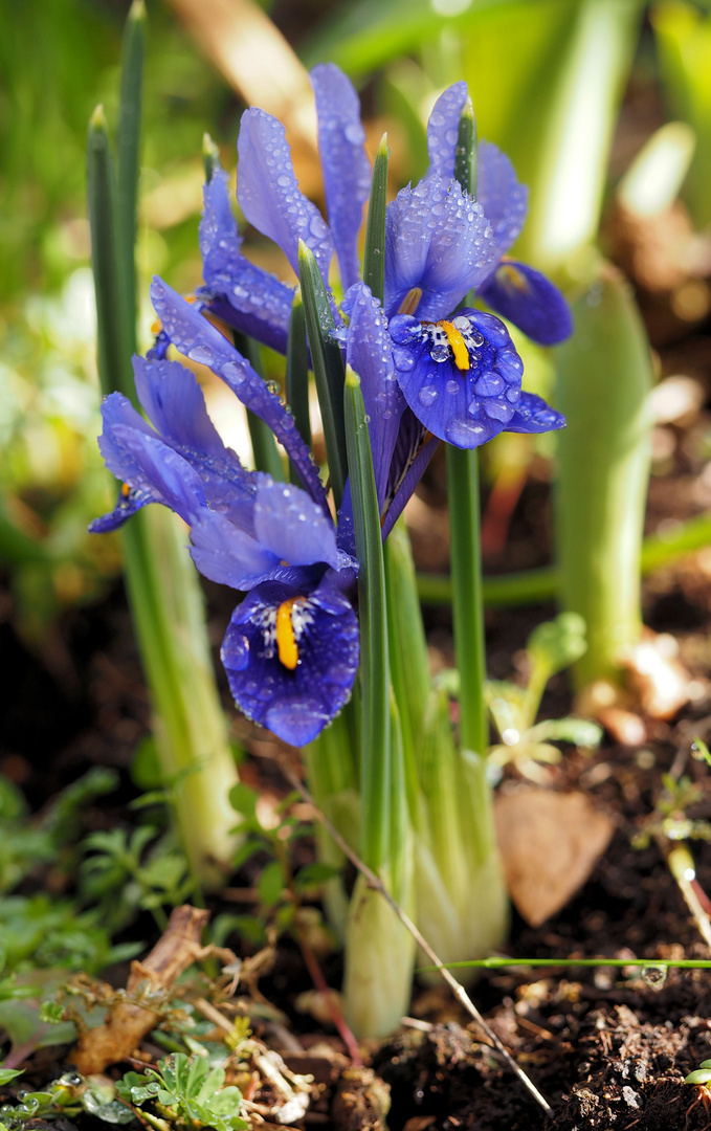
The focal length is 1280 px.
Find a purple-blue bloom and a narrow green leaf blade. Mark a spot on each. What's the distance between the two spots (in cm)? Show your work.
Purple-blue bloom: at (244, 550), depth ~ 17.3 cm
Narrow green leaf blade: at (369, 636), depth ~ 18.7 cm
Gap in the image plane ~ 2.1 cm
Depth gap = 18.7 - 17.3 = 1.4 cm
Distance = sqrt(gap in the image plane**2 + depth gap**2) = sqrt(2.1**2 + 1.4**2) = 2.5 cm
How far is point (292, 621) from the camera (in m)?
0.173
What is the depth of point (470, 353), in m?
0.179
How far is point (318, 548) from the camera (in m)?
0.172
